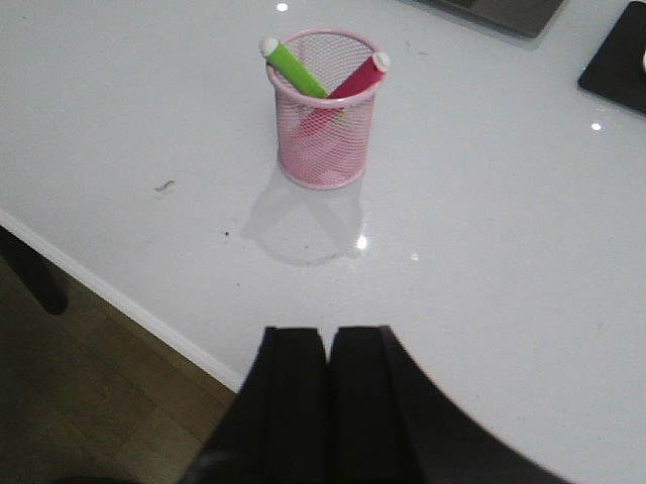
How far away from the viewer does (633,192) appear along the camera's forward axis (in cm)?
44.0

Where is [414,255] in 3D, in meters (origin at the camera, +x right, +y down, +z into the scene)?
(0.075, 0.020, 0.397)

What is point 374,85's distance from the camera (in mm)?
359

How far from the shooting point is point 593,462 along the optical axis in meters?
0.313

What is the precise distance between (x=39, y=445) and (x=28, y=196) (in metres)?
0.864

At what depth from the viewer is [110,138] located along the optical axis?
0.459m

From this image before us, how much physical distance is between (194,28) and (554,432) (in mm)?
515

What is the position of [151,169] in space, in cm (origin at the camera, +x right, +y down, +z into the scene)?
(-14.8, -5.3, 43.9)

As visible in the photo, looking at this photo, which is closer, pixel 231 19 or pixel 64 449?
pixel 231 19

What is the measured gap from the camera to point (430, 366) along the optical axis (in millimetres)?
345

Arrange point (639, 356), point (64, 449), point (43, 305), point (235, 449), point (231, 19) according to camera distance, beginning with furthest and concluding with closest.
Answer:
point (43, 305), point (64, 449), point (231, 19), point (639, 356), point (235, 449)

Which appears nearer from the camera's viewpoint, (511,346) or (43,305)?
(511,346)

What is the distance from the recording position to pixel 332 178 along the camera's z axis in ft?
1.388

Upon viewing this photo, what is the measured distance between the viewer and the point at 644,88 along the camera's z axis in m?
0.518

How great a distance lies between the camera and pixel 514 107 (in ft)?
1.639

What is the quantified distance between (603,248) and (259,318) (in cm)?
28.0

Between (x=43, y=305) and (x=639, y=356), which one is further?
(x=43, y=305)

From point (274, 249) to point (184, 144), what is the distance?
0.143 m

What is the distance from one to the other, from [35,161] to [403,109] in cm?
34.1

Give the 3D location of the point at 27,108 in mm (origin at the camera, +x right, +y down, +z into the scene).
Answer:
(-278, -116, 478)

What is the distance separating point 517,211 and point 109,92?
40.0 cm

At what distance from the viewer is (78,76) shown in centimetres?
50.7

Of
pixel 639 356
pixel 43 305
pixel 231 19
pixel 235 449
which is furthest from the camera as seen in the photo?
pixel 43 305
